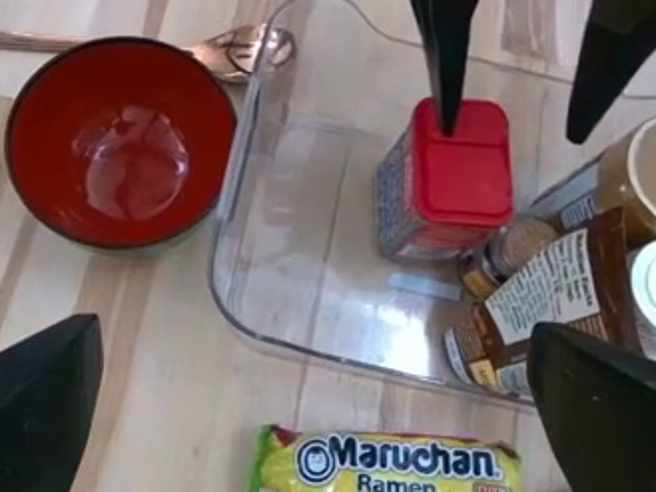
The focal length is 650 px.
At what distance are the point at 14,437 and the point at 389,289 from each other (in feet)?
1.06

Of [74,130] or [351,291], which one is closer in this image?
[74,130]

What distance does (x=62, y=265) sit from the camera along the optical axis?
0.35m

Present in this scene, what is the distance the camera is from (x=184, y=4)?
1.359 ft

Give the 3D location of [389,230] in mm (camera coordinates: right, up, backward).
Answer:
(33, 9, -364)

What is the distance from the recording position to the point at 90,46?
321 millimetres

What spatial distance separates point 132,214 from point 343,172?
0.13 metres

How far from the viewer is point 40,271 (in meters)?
0.35

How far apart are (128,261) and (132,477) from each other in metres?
0.12

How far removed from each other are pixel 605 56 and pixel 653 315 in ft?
0.37

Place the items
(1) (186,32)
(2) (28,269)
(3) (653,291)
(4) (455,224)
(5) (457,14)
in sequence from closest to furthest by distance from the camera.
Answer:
(5) (457,14) < (3) (653,291) < (4) (455,224) < (2) (28,269) < (1) (186,32)

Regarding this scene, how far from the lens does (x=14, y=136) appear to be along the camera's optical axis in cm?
30.4

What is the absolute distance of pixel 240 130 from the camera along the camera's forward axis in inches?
11.73

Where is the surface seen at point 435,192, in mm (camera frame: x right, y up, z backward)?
(50, 26, -314)

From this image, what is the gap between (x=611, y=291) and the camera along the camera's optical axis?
0.28m

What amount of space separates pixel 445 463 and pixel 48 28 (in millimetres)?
344

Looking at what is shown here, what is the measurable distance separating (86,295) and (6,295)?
44mm

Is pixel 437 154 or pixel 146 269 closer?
pixel 437 154

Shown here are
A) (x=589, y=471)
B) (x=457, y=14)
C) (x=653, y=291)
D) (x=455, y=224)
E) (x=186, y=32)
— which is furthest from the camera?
(x=186, y=32)

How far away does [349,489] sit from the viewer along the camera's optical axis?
318 mm

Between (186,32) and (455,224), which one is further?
(186,32)

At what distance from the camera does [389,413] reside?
1.203 ft

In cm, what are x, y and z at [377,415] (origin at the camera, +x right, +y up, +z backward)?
(2.7, -9.4, -36.5)
